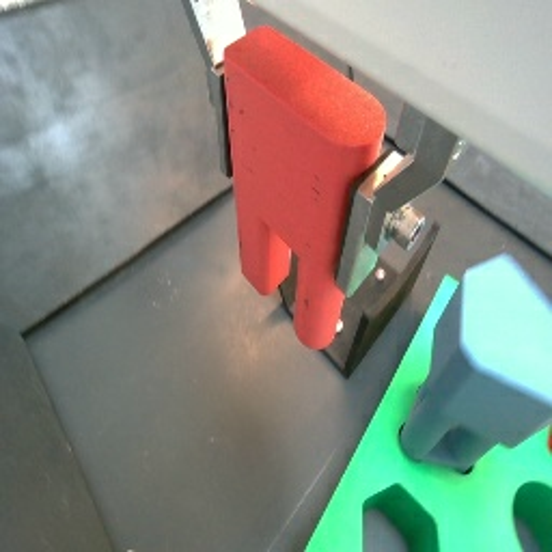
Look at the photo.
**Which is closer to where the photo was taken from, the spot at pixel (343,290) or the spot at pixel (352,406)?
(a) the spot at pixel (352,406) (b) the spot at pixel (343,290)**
(b)

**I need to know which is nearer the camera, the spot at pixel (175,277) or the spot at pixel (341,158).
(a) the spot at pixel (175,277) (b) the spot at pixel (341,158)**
(b)

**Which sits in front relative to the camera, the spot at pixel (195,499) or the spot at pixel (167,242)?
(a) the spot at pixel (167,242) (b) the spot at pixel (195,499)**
(b)

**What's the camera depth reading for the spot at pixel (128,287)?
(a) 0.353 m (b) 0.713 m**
(a)

